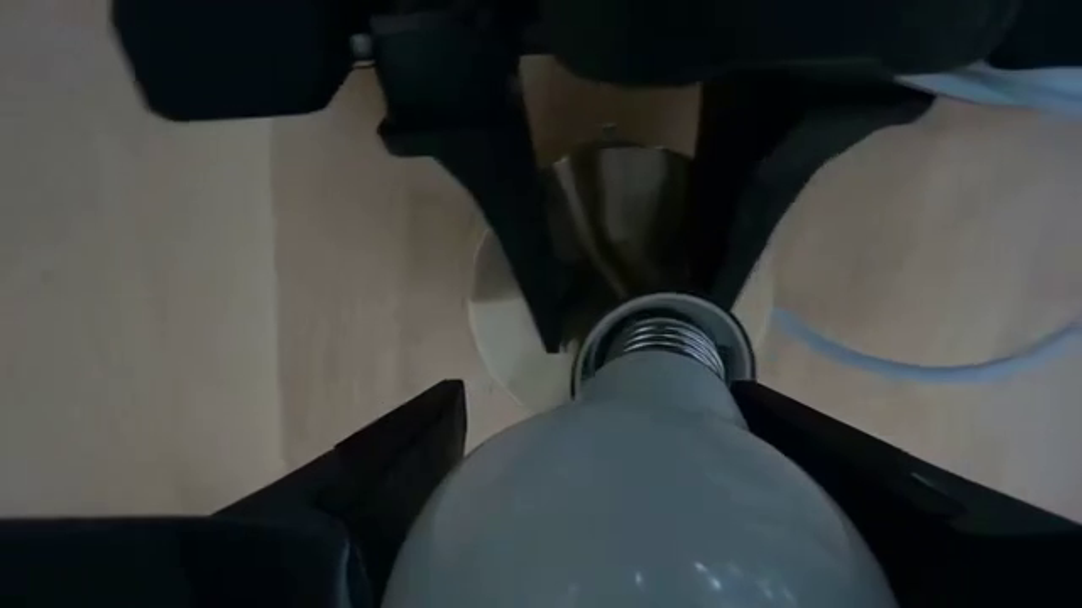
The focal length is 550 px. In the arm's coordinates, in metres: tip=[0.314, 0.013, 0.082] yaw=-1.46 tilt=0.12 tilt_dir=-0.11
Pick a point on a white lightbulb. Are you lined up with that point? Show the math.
White lightbulb: at (651, 490)
Going straight down, the gripper lands at: (593, 383)
Offset right in the picture ≈ -0.001 m
Offset up in the picture ≈ 0.011 m (as if seen from straight overhead; perspective puts the point's pixel below the landing spot)
Picture right, in the arm's axes = (cos(yaw), sin(yaw)) = (cos(-1.46), sin(-1.46)) = (0.111, -0.994)
Picture up, in the arm's axes = (-sin(yaw), cos(yaw)) = (0.994, 0.111)
Move = offset right · picture right + offset up · picture up = -0.001 · (0.111, -0.994) + 0.011 · (0.994, 0.111) = (0.011, 0.002) m
Target = tip + move = (0.314, 0.013) + (0.011, 0.002) = (0.325, 0.015) m
Distance to move = √(0.011² + 0.002²) = 0.011 m
Lined up (within 0.02 m)? 0.011 < 0.02, so yes
